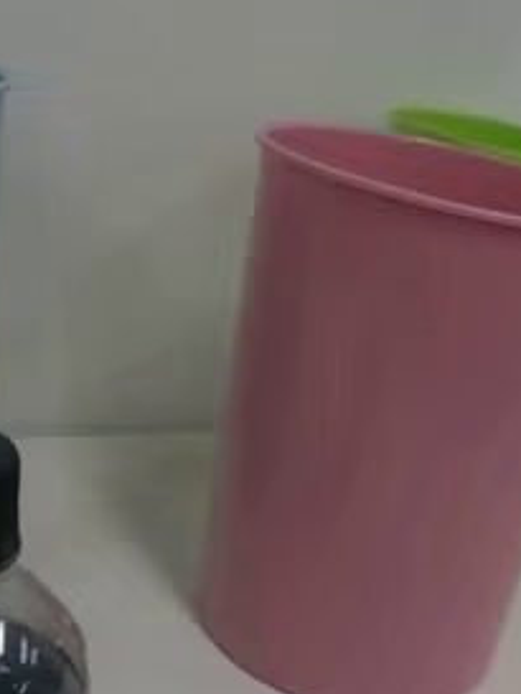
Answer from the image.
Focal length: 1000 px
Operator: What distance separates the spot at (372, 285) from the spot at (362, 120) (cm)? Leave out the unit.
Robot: 30.0
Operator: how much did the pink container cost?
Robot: i can't tell its price from the photo.
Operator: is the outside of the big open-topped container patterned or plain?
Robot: it looks plain and smooth, with no pattern on it.
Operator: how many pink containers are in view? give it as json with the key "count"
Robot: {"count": 1}
